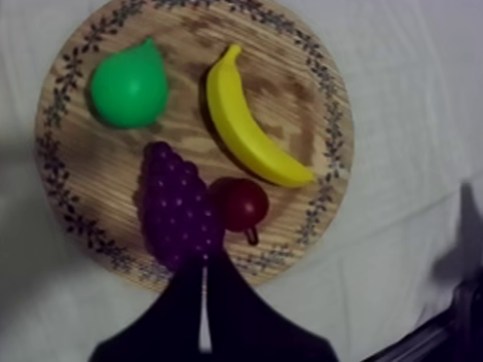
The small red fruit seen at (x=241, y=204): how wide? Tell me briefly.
1.8 inches wide.
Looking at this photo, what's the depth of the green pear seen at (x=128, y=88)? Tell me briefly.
Roughly 11.6 inches.
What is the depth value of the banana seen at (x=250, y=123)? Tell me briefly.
I'd estimate 13.3 inches.
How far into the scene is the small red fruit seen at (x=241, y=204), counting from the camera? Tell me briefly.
It's 13.1 inches away.
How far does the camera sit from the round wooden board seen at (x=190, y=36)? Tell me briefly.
Close to 14.2 inches.
